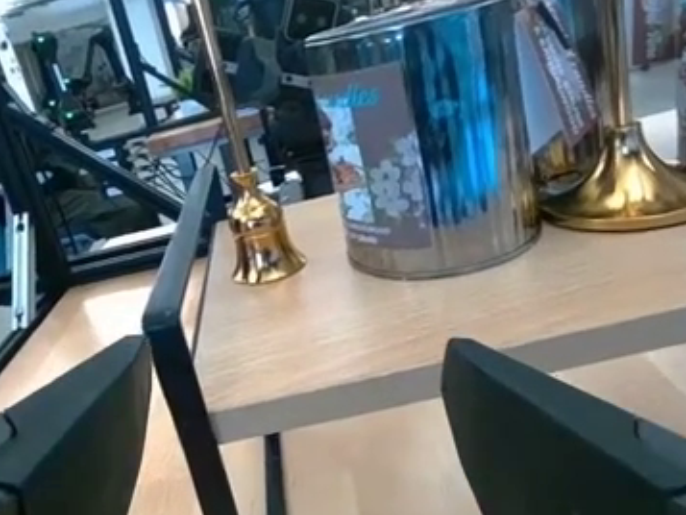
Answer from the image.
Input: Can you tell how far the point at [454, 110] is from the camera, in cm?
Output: 21.5
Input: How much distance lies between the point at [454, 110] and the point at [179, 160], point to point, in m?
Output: 1.862
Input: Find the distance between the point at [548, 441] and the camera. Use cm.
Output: 8.1
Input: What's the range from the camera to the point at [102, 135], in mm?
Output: 2011
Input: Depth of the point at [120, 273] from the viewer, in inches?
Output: 29.9
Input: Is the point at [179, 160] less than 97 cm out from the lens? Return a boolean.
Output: false
